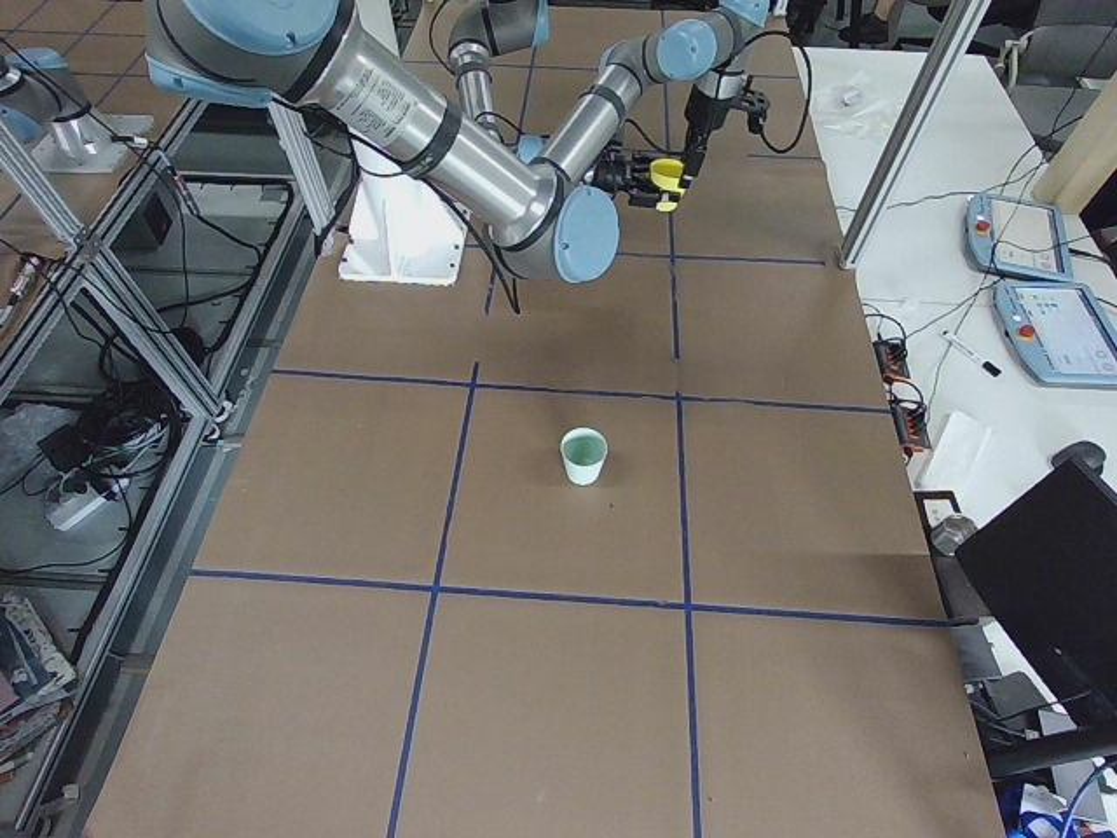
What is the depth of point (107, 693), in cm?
172.5
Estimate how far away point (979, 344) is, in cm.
145.0
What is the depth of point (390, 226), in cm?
134.7
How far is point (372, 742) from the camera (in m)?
0.896
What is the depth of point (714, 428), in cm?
119.6
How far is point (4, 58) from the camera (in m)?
1.434
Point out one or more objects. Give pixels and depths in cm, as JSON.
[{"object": "orange black connector block", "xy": [908, 405], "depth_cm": 129.7}, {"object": "black monitor", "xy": [1048, 561], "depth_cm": 82.3}, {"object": "metal cup", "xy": [952, 529], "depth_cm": 109.6}, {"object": "clear plastic bag", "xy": [845, 103], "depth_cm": 196.1}, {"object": "aluminium frame post", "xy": [957, 28], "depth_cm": 101.6}, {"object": "stack of books", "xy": [37, 676], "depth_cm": 152.4}]
